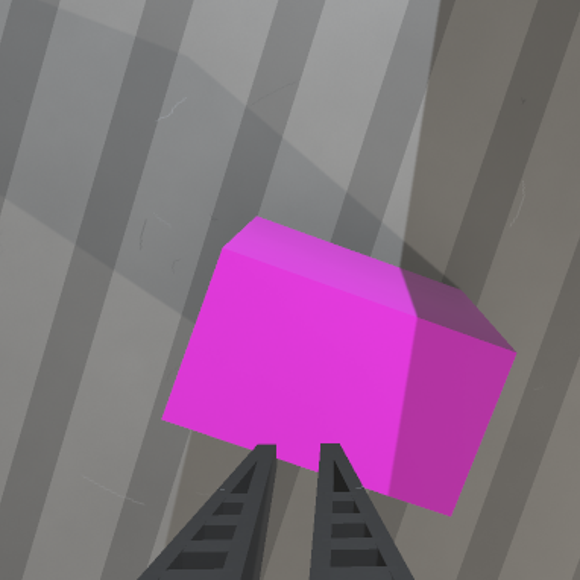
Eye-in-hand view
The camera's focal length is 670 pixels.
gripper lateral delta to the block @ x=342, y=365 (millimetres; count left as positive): -10
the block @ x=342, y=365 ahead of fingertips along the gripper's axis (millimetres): 36
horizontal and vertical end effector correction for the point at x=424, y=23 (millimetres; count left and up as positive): (-42, 113)
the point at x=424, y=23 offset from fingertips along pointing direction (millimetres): 120
